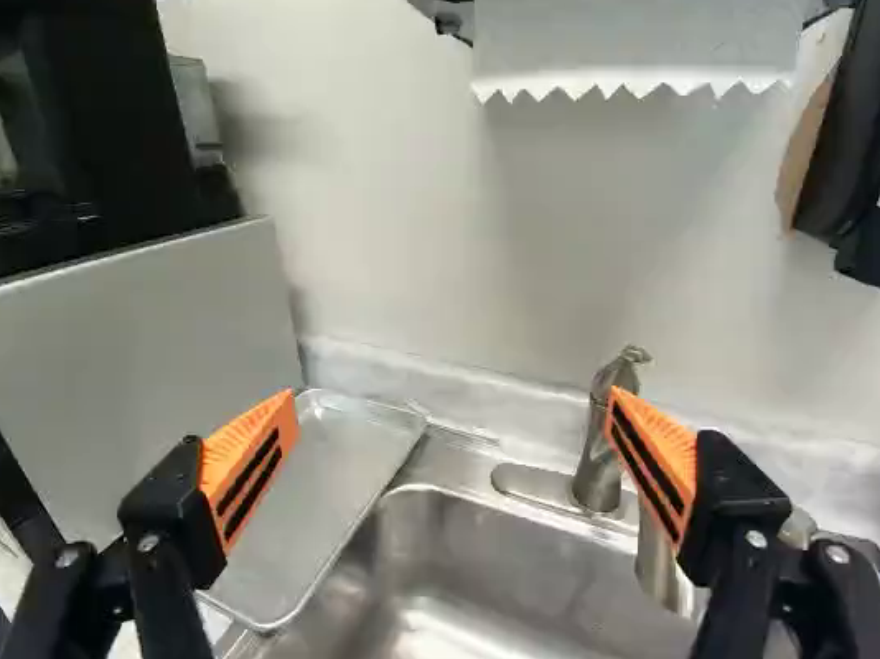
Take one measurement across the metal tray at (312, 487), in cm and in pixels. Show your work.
True size: about 32.1 cm
Opposite edges: (231, 615), (368, 402)
Size in pixels = sqrt((368 - 231)^2 + (615 - 402)^2) = 253 px
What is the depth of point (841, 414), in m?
0.455
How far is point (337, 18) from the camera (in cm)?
48.7
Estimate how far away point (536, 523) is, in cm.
48.0
